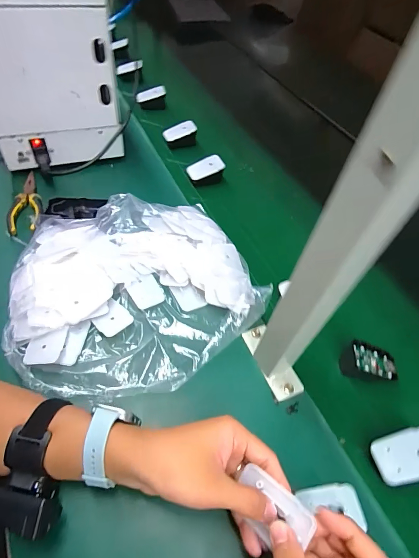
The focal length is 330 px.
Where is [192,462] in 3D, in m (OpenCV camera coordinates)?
(-0.015, 0.151, 0.268)

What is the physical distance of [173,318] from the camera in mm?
458

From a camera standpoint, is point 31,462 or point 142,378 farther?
point 142,378

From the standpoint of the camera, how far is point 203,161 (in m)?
0.664

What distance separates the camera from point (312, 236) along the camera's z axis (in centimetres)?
27.6

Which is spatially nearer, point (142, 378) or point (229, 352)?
point (142, 378)

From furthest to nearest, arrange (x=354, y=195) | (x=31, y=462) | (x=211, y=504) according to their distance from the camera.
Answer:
1. (x=31, y=462)
2. (x=211, y=504)
3. (x=354, y=195)

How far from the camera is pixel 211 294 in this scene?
0.460 meters

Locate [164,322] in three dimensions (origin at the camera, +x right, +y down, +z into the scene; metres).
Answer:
(-0.064, 0.062, 0.460)

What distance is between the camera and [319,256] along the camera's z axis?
0.278 meters

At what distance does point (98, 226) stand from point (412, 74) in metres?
0.420

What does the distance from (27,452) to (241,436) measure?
0.617 feet

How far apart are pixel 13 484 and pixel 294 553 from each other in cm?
24.0

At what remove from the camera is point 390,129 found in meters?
0.191

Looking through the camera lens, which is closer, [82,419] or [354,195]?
[354,195]

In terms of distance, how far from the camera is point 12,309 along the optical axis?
418 millimetres

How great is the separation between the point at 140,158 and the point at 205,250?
29.7 centimetres

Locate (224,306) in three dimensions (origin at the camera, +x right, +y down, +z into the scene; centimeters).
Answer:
(1.9, 4.0, 46.1)

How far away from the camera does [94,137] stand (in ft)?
2.018

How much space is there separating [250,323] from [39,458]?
0.277 metres

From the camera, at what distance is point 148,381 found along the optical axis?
0.400m

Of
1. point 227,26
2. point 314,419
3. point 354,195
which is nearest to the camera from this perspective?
point 354,195

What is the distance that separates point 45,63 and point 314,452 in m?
0.655
